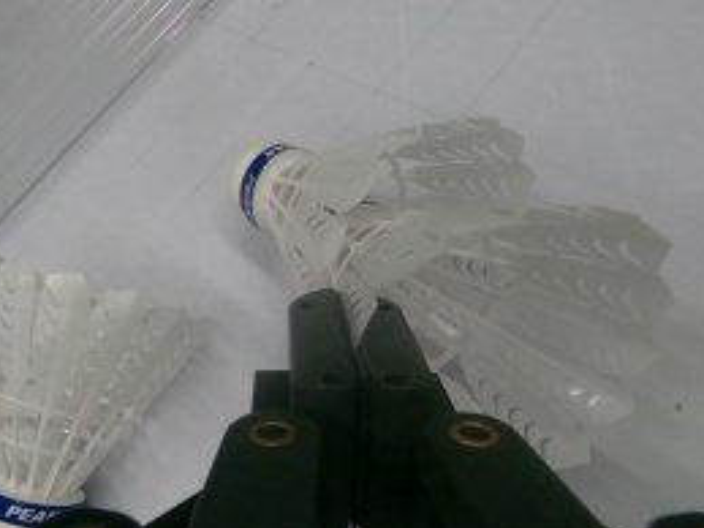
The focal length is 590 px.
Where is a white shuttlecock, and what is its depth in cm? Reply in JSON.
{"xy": [403, 221], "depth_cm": 12.2}
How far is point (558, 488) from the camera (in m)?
0.06
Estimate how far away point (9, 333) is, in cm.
13.0
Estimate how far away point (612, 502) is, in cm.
12.6
